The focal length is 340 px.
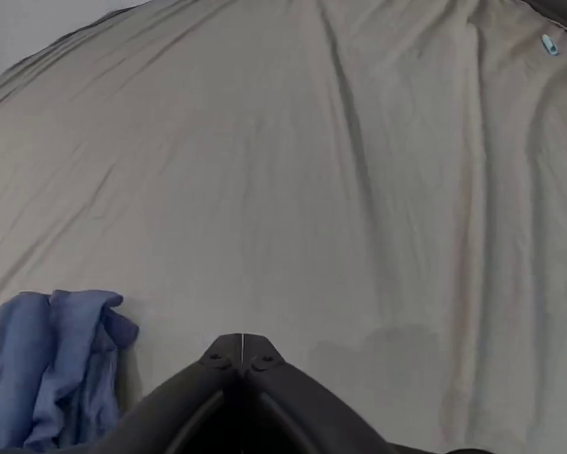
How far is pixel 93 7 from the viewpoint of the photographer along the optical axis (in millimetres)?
1034

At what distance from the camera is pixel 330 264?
275 mm

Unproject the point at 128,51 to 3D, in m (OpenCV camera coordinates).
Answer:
(-0.384, -0.441, 0.710)

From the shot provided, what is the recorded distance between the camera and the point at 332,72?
44.1cm

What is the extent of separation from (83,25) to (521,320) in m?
1.626

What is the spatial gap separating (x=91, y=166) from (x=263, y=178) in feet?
0.903

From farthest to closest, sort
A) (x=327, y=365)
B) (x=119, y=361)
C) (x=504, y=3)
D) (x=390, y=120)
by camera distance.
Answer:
(x=504, y=3) > (x=390, y=120) > (x=119, y=361) > (x=327, y=365)

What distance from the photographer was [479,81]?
1.202 feet

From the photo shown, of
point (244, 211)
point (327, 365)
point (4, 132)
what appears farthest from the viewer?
point (4, 132)

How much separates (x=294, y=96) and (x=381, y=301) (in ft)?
0.969

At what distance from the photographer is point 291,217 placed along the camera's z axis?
1.019 ft

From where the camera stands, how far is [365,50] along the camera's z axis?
1.525 feet

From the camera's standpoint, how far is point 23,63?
1.084m

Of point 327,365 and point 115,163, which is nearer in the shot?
point 327,365

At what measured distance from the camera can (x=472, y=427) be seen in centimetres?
17.9

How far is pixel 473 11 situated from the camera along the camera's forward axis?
0.488 meters

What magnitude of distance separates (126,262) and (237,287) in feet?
0.412

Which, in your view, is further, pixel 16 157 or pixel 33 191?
pixel 16 157

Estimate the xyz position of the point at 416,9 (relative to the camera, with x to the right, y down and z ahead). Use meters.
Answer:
(0.269, -0.405, 0.528)

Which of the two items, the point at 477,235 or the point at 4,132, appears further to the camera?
the point at 4,132

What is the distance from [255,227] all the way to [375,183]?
0.122m

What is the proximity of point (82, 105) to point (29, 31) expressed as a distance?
105.1cm

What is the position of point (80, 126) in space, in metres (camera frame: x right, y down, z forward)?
(-0.370, -0.181, 0.522)
